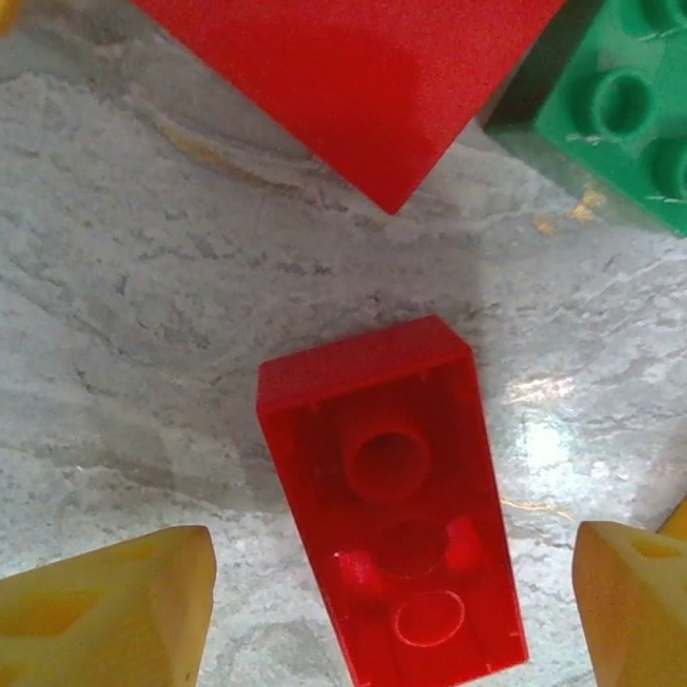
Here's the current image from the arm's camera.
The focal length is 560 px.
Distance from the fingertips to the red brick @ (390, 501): 12 mm.
